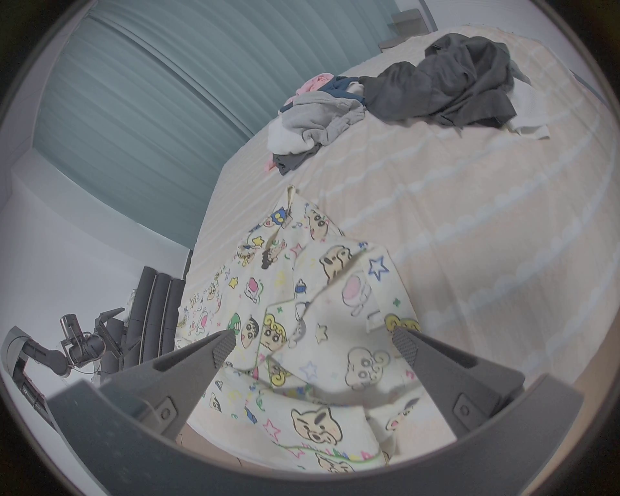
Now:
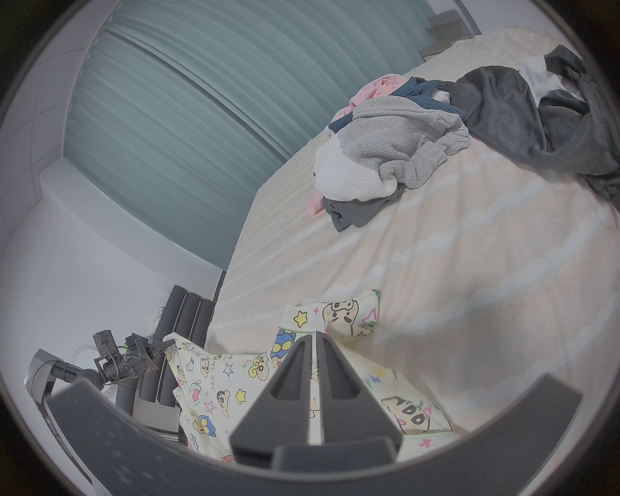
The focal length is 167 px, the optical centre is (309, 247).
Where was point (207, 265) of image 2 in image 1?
[175, 245]
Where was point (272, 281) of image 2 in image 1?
[239, 216]
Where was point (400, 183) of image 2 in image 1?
[317, 142]
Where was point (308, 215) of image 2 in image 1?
[264, 172]
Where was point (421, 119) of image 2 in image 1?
[331, 104]
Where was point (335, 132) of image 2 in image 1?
[281, 114]
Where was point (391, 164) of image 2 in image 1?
[309, 131]
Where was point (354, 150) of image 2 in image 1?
[288, 124]
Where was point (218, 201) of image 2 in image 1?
[184, 179]
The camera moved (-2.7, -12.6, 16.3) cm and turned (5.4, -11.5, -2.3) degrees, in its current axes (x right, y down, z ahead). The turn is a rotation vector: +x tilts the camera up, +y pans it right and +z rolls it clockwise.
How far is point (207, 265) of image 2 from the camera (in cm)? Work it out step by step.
Match in image 1: (175, 245)
Lens distortion: too large to triangulate
Estimated depth ≈ 196.6 cm
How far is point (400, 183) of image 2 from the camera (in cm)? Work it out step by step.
Match in image 1: (317, 142)
Lens distortion: too large to triangulate
Estimated depth ≈ 21.7 cm
